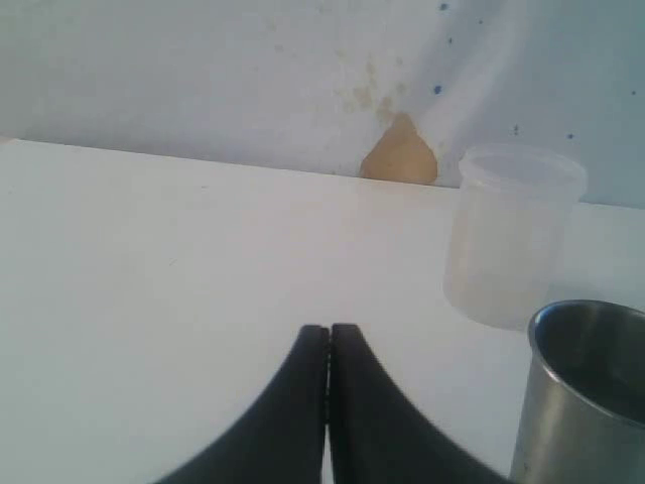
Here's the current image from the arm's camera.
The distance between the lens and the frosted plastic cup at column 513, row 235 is forty centimetres.
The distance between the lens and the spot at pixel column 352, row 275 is fifty centimetres.
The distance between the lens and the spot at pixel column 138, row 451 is thirty-one centimetres.
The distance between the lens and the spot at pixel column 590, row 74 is sixty-three centimetres.
